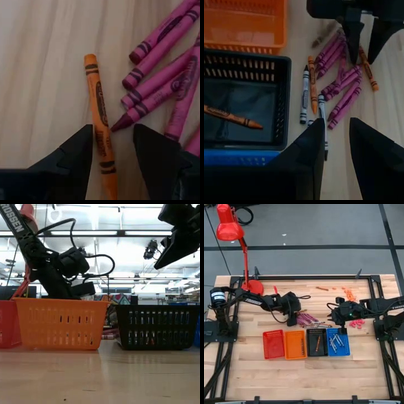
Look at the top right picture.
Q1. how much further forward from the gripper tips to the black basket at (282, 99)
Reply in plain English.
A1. Along where the gripper points, the separation between its tips and the black basket at (282, 99) is 12.2 cm.

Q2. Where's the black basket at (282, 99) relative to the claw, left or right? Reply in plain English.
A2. Aligning the TCP with the black basket at (282, 99) requires a shift to the left.

